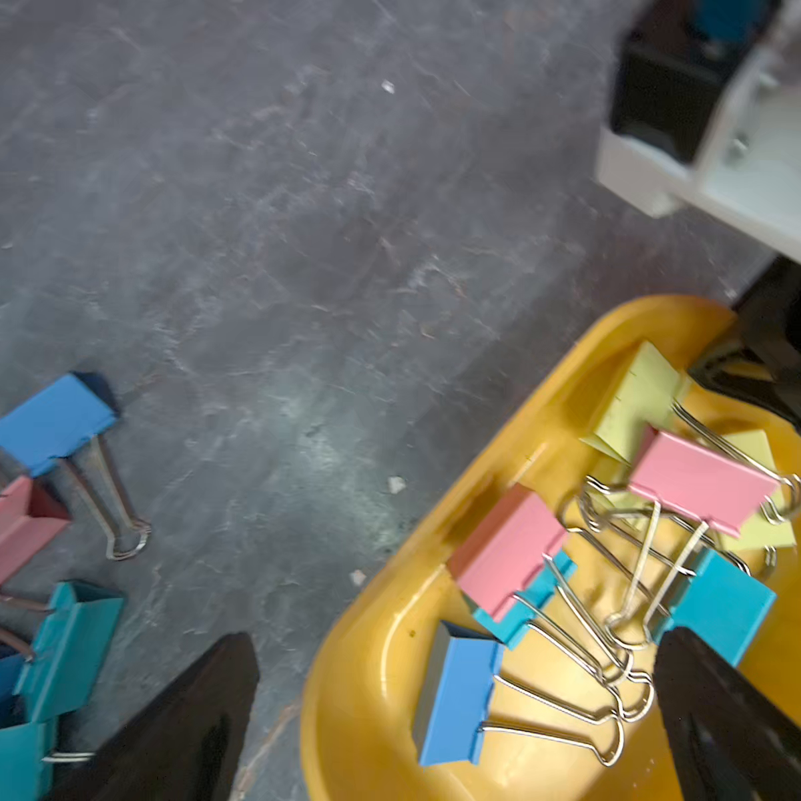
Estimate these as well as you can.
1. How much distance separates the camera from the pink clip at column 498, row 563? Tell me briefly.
0.194 m.
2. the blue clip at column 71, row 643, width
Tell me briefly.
About 0.036 m, judging by the image.
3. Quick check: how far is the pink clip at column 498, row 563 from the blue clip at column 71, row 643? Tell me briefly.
Just about 0.207 m.
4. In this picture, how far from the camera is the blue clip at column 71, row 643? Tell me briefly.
I'd say 0.213 m.
